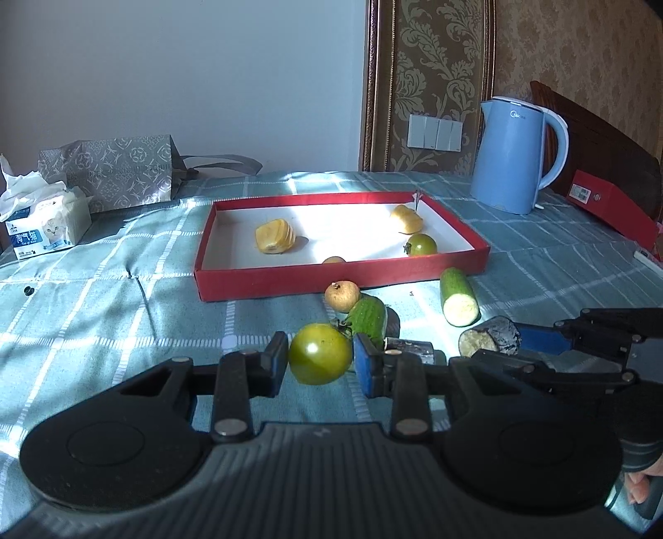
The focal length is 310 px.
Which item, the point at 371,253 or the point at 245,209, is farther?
the point at 245,209

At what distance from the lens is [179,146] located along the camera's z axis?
698 millimetres

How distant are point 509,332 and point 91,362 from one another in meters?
0.320

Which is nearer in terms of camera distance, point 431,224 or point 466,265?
point 466,265

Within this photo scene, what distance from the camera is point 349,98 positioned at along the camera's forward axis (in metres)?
0.729

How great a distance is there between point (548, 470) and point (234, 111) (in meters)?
0.820

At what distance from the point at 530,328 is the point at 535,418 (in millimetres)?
157

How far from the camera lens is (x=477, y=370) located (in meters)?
0.086

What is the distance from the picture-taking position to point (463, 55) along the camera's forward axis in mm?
641

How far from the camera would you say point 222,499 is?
0.039 meters

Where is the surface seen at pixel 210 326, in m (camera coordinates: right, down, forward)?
(-0.094, 0.054, 0.246)

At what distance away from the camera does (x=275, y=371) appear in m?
0.100

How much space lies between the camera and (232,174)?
63.3cm

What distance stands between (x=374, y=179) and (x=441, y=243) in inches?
12.43

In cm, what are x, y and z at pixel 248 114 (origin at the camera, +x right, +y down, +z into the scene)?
(-18.6, -37.5, 70.1)

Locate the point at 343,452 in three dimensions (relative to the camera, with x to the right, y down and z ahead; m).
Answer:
(0.004, 0.037, 0.052)

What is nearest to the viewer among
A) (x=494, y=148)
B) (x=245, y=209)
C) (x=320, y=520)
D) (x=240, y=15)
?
(x=320, y=520)

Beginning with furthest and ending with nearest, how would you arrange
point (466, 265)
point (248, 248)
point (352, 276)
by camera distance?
point (248, 248)
point (466, 265)
point (352, 276)

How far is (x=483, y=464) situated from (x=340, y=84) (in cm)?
83.0

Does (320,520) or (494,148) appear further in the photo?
(494,148)

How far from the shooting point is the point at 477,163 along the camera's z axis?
0.569 meters

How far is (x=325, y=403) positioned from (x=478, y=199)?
0.552m

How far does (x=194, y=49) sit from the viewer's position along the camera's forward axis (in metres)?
0.582
